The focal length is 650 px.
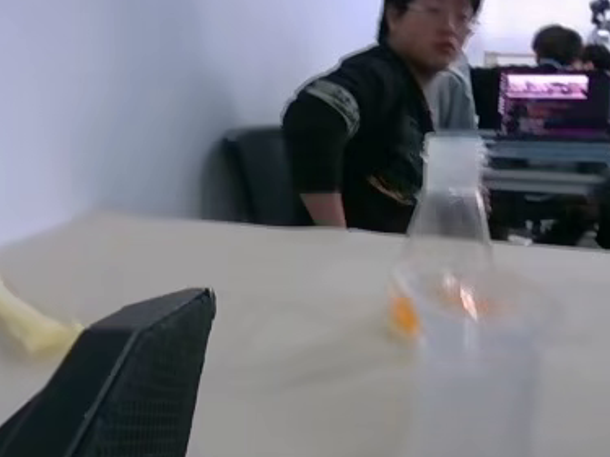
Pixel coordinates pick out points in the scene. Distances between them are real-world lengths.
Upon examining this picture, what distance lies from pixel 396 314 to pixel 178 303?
0.476 meters

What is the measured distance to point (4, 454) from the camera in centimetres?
6.2

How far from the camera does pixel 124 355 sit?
73mm

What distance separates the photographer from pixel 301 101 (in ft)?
3.350

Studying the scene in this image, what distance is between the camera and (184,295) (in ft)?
0.322

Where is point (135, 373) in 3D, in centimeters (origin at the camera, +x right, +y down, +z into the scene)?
(-1.9, 1.6, 7.3)

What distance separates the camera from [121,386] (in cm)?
6.9

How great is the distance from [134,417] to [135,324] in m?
0.013

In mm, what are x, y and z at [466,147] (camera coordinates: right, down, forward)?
(117, -59, 458)

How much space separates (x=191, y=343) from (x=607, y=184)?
33.6 centimetres

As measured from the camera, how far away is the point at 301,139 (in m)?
1.016

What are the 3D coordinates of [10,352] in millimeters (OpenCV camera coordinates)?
(-219, 94, 502)

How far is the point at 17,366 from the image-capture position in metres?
0.479

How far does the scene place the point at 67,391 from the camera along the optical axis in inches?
2.69

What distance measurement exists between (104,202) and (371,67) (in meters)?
0.483

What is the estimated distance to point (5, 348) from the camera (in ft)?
1.659
